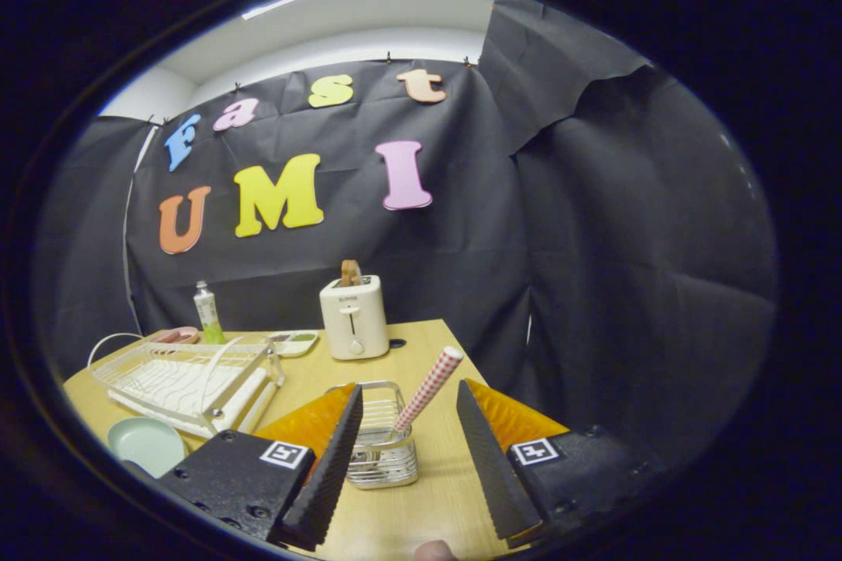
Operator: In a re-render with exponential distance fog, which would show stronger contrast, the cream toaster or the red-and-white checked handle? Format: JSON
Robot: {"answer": "the red-and-white checked handle"}
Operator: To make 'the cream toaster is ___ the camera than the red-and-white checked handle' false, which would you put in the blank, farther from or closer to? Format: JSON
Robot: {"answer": "closer to"}
